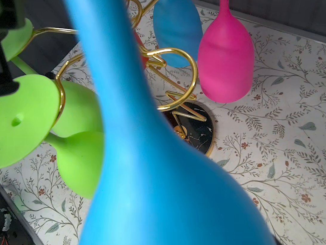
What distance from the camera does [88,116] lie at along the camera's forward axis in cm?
30.3

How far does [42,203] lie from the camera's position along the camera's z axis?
497mm

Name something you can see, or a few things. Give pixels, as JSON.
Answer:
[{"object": "wine glass rack", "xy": [196, 128]}, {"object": "pink glass", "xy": [226, 57]}]

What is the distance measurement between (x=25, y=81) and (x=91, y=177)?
0.10 meters

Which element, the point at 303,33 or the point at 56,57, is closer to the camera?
the point at 303,33

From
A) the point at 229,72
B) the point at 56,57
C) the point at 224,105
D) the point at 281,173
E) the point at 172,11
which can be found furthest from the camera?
the point at 56,57

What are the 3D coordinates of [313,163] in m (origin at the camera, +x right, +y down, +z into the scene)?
(0.286, 0.072, 0.345)

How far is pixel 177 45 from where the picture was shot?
12.65 inches

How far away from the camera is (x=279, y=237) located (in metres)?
0.32

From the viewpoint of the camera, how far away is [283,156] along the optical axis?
14.48 inches

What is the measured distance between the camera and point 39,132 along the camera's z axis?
6.13 inches

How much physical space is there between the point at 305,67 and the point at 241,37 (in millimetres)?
307

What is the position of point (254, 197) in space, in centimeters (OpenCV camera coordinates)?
(17.4, 13.3, 35.5)

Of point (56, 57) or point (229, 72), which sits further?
point (56, 57)

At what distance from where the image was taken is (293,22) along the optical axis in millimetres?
501

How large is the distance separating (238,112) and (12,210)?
0.57 m

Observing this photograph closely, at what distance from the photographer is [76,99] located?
0.29 metres

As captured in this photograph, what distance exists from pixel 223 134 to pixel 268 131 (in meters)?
0.10
